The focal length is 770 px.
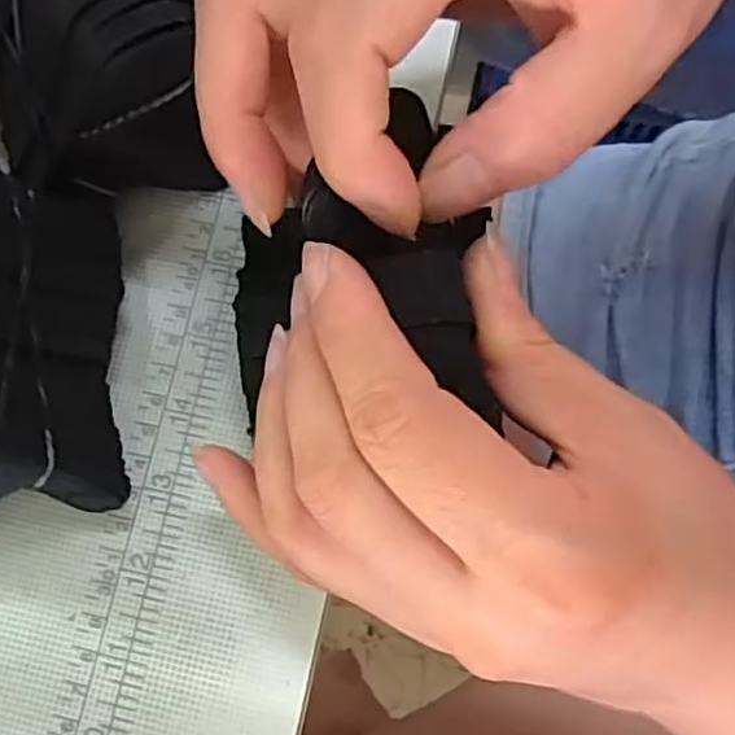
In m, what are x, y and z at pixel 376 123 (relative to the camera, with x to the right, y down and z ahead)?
(0.001, -0.047, 0.157)

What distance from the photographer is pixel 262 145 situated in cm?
17.6

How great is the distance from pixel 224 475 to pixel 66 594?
70mm

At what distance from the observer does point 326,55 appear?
0.503 ft

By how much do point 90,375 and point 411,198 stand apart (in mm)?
101

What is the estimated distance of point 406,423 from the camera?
0.143m

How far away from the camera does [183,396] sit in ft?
0.765

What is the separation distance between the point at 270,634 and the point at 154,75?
6.22 inches

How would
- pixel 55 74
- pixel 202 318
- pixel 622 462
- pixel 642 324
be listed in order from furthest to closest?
1. pixel 642 324
2. pixel 202 318
3. pixel 55 74
4. pixel 622 462

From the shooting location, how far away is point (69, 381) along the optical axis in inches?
7.86

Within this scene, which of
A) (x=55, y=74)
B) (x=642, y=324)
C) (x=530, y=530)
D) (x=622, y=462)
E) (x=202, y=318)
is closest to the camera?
(x=530, y=530)

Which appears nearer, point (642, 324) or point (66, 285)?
point (66, 285)

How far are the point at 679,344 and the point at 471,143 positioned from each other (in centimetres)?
28.9

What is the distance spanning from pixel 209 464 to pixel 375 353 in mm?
62

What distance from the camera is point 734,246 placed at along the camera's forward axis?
1.415 feet

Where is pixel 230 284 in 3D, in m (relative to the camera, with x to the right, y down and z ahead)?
(-0.045, -0.026, 0.246)

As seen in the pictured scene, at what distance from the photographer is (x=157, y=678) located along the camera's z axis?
206 mm

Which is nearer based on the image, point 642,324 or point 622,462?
point 622,462

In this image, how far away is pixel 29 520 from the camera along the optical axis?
8.52 inches

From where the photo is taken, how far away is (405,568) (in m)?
0.153

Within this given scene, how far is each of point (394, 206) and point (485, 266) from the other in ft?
0.086

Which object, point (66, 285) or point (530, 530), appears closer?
point (530, 530)

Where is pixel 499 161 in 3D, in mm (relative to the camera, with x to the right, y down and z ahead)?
(27, -42, 173)
